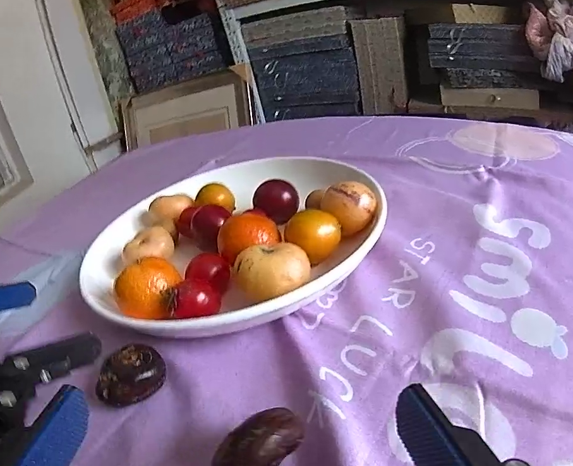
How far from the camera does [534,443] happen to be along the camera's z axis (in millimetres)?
139

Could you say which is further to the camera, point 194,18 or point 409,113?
point 194,18

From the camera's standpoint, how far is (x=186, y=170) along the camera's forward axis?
0.599 metres

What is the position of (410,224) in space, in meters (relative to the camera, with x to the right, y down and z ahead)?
(0.109, -0.009, 0.328)

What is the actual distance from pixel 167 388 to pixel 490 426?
0.618 ft

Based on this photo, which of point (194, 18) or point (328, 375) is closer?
point (328, 375)

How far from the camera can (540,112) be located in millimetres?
1061

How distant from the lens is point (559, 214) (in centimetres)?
29.9

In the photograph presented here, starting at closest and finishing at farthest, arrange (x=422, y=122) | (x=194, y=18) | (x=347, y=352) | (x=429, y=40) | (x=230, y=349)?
(x=347, y=352), (x=230, y=349), (x=422, y=122), (x=429, y=40), (x=194, y=18)

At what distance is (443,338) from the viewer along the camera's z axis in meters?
0.212

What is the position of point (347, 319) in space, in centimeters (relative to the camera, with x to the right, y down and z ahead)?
(4.0, 5.5, 24.3)

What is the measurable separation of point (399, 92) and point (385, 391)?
131.5 centimetres

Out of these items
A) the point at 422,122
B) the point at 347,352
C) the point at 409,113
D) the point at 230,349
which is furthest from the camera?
the point at 409,113

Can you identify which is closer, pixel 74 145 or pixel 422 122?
pixel 422 122

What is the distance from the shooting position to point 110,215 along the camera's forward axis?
50.9 cm

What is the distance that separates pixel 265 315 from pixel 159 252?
13.5 centimetres

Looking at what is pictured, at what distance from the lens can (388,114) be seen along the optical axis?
1.362 metres

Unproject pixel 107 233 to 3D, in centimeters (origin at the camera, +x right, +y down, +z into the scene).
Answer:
(-17.5, -0.3, 35.4)

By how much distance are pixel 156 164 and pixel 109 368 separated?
53.2 cm

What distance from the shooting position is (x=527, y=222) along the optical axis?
0.298m

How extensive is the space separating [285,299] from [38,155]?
156.3cm

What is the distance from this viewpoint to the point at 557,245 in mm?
263

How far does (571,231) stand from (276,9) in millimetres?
1299
